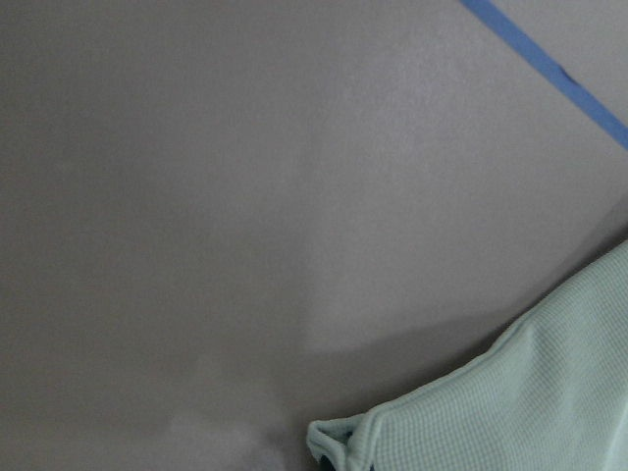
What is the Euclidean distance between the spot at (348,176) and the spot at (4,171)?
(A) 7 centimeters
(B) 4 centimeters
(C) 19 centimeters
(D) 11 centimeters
(D)
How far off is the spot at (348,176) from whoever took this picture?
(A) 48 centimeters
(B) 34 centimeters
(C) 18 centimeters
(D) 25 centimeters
(C)
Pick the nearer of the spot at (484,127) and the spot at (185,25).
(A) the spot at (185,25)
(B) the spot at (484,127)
(A)
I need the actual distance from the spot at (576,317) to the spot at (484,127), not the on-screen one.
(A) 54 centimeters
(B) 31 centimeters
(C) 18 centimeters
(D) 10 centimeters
(D)
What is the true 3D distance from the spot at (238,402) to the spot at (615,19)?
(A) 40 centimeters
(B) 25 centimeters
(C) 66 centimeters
(B)
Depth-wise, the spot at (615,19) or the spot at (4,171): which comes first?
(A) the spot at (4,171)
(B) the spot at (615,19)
(A)
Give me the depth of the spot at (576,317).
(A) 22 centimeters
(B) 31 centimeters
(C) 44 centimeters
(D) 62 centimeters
(A)
